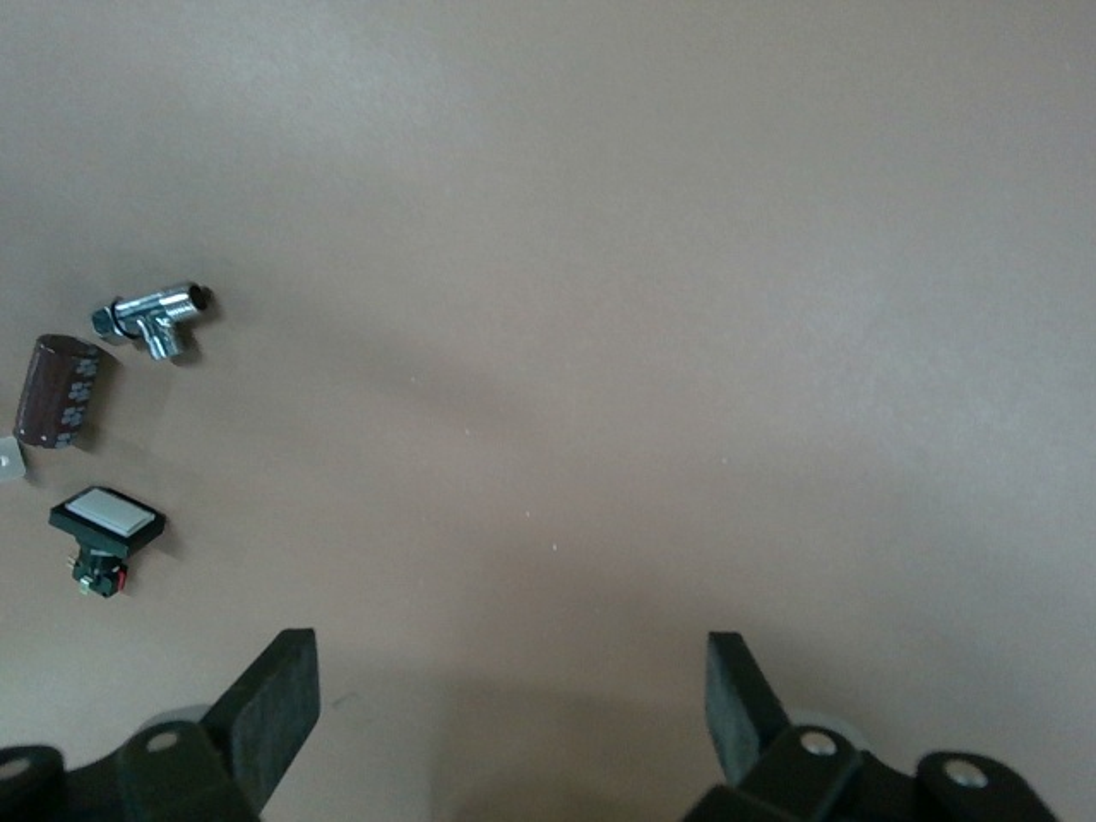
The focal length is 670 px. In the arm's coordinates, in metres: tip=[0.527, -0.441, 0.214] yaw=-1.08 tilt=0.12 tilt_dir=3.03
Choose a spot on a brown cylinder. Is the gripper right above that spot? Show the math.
Brown cylinder: at (62, 369)
Spot straight below the gripper: (560, 457)
Offset right in the image ≈ -0.276 m
Offset up in the image ≈ 0.057 m
Image right, in the arm's axes = (cos(yaw), sin(yaw)) = (cos(-1.08), sin(-1.08)) = (0.471, -0.882)
Image up, in the arm's axes = (-sin(yaw), cos(yaw)) = (0.882, 0.471)
Move = offset right × image right + offset up × image up = -0.276 × (0.471, -0.882) + 0.057 × (0.882, 0.471) = (-0.080, 0.270) m
New position = tip + move = (0.527, -0.441) + (-0.080, 0.270) = (0.447, -0.171) m
Distance to move = √((-0.080)² + 0.270²) = 0.282 m
Lined up (within 0.02 m)? 0.282 ≥ 0.02, so no
